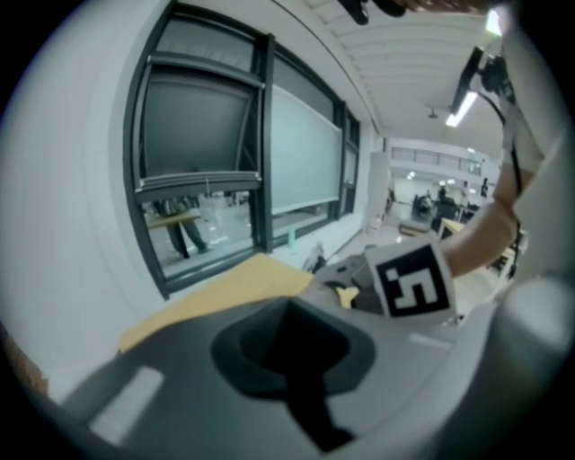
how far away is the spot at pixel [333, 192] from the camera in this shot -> 2.12 meters
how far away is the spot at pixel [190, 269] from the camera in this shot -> 0.91 meters
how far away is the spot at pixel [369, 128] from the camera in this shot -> 2.21 meters
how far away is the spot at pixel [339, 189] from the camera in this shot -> 2.17 meters
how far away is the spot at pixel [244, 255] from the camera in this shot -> 1.17 meters
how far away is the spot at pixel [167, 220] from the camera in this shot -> 1.22 meters
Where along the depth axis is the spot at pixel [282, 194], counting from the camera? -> 1.34 meters
